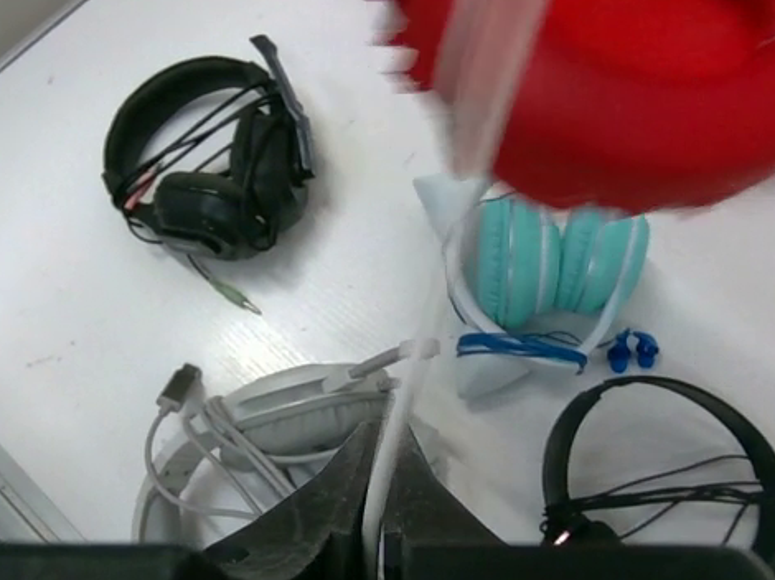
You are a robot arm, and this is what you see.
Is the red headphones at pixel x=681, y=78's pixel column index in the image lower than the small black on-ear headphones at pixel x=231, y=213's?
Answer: No.
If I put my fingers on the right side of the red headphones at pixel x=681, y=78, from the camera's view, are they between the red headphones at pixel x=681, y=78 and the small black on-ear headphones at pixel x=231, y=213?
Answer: No.
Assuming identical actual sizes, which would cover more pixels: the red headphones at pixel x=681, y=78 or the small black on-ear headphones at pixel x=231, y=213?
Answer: The red headphones.
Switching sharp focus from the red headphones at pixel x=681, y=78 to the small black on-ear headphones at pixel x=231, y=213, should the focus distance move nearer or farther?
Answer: Farther.
